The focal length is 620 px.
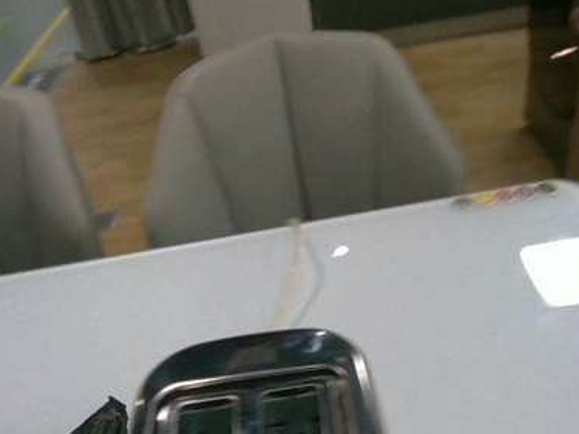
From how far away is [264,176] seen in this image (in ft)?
3.279

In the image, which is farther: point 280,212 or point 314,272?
point 280,212

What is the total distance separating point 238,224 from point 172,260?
0.214 meters

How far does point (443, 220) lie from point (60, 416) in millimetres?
508

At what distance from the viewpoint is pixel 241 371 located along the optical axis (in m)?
0.385

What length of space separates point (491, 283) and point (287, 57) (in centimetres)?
49.0

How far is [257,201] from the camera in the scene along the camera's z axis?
100.5 centimetres

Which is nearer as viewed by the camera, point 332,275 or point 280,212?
point 332,275

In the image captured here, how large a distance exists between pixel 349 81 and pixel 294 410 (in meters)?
0.672

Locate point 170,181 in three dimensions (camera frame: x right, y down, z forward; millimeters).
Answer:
(-173, -51, 910)

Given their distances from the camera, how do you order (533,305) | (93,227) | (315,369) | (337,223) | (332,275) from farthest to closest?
(93,227) > (337,223) > (332,275) > (533,305) > (315,369)

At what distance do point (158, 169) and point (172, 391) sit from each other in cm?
57.8

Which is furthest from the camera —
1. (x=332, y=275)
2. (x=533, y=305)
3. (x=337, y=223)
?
(x=337, y=223)

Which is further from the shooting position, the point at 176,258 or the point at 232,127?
the point at 232,127

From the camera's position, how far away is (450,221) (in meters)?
0.789

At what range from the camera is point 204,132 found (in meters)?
0.960

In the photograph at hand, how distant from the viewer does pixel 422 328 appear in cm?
64.6

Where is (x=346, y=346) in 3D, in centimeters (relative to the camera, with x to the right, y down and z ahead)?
(3.7, 8.4, 39.1)

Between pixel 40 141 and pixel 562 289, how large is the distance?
0.759 meters

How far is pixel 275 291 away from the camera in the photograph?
2.401ft

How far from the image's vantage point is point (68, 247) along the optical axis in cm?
93.4

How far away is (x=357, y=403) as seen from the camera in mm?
354

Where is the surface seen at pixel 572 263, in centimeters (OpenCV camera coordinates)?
(32.2, 5.3, 68.8)
